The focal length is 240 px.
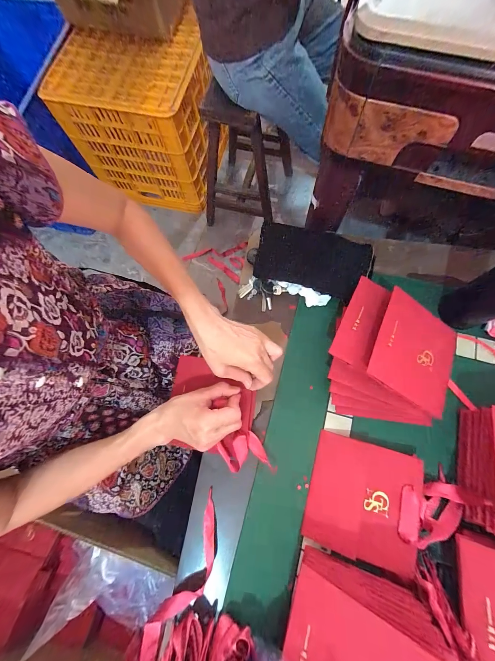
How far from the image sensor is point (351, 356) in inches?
13.65

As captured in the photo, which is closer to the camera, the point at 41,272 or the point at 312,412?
the point at 41,272

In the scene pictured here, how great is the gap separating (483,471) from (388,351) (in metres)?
0.181

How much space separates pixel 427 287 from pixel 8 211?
1.873 feet

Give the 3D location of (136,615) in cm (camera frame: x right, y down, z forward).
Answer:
(-21.1, 54.9, 47.6)

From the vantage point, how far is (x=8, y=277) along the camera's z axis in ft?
0.756

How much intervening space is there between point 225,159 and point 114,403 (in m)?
1.184

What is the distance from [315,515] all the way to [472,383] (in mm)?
317

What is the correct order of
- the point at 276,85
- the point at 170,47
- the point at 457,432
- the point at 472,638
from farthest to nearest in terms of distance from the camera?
1. the point at 170,47
2. the point at 276,85
3. the point at 457,432
4. the point at 472,638

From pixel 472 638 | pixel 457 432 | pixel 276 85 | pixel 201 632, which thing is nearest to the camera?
pixel 472 638

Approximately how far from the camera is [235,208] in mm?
975

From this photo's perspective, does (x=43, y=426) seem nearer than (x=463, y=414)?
Yes

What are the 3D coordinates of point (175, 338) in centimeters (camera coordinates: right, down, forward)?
(-13.4, 1.6, 46.6)

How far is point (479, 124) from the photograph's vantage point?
0.245 metres

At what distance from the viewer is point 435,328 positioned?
0.365 m

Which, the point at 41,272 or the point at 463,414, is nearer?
the point at 41,272

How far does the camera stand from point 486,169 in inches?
11.24

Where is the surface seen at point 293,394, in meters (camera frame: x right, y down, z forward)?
(0.078, 0.107, 0.404)

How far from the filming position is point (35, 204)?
0.249 m

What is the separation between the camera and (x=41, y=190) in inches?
9.59

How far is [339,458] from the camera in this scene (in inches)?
13.89

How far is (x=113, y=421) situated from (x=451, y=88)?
0.593 metres

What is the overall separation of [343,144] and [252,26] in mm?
610
